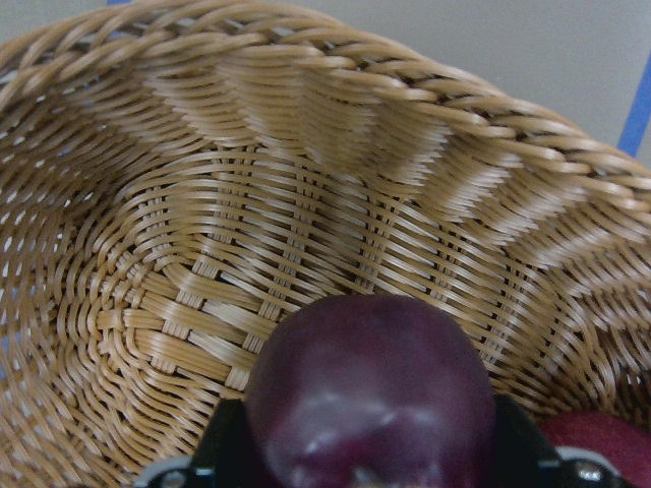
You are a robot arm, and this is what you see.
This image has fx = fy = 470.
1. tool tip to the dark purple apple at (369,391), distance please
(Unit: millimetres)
around 34 millimetres
